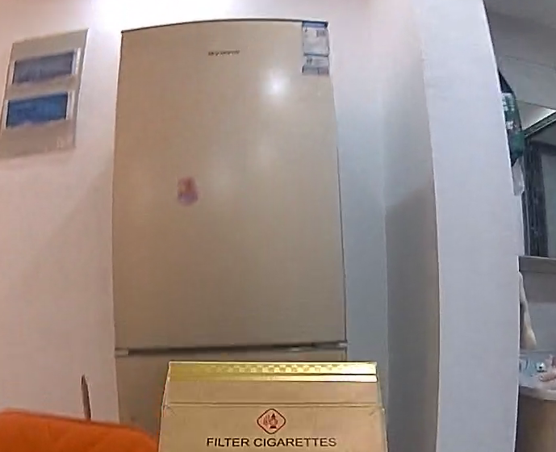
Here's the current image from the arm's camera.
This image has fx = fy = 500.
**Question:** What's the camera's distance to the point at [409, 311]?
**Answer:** ~1.41 m.

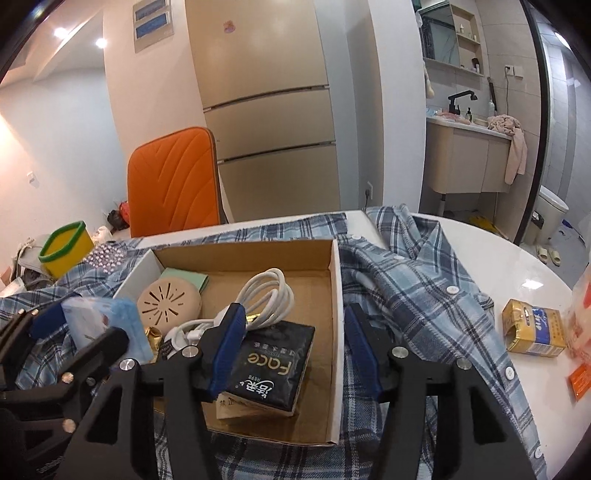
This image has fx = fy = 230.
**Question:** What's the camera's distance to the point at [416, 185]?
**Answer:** ~1.05 m.

